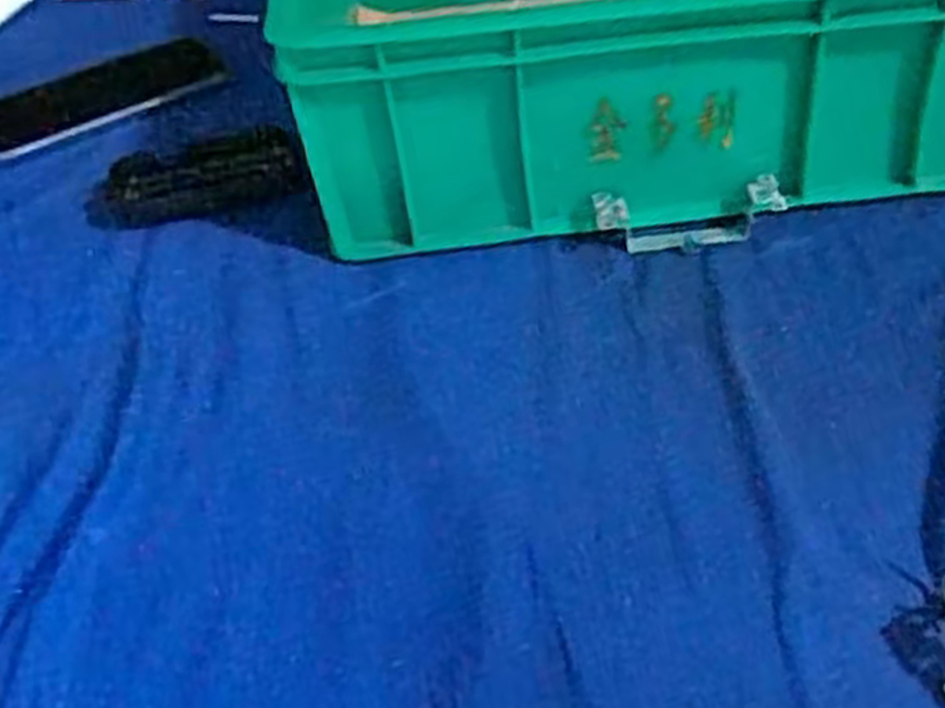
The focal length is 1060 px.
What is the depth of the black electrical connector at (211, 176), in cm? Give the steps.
Edges: (88, 206), (300, 157)
Physical size ≈ 13.5 cm
Apparent size = sqrt((300 - 88)^2 + (206 - 157)^2) = 218 px
Depth = focal length * physical size / apparent size = 1060 * 13.5 / 218 = 65.6 cm
